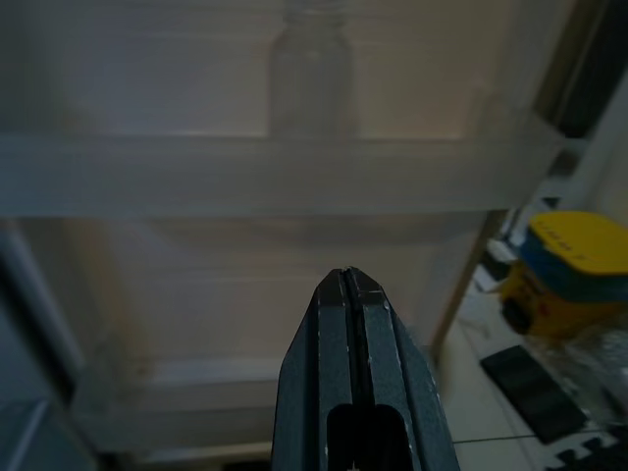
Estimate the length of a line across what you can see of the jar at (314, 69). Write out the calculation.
Actual size ≈ 6.4 cm
Edge pixels: (269, 69), (352, 69)
Size in pixels = 352 − 269 = 83 px
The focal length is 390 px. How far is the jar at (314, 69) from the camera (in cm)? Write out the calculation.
Distance = focal length × actual size ÷ size in pixels = 390 × 6.4 ÷ 83 = 30.1 cm
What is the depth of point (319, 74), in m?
0.299
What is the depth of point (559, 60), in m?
0.282
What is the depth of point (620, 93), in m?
0.922
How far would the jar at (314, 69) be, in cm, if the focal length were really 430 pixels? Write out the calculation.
Distance = focal length × actual size ÷ size in pixels = 430 × 6.4 ÷ 83 = 33.2 cm
